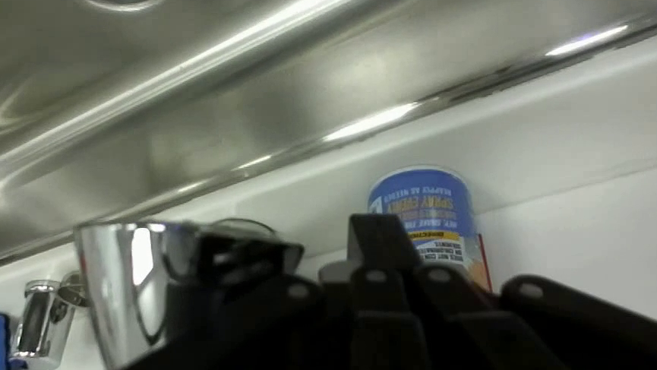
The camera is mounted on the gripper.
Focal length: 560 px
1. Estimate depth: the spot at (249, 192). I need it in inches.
15.6 in
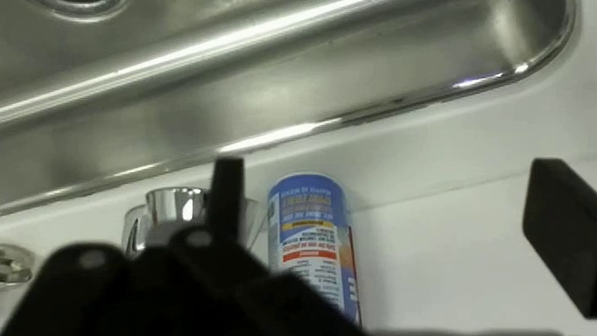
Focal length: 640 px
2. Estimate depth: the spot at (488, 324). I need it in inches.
19.2 in
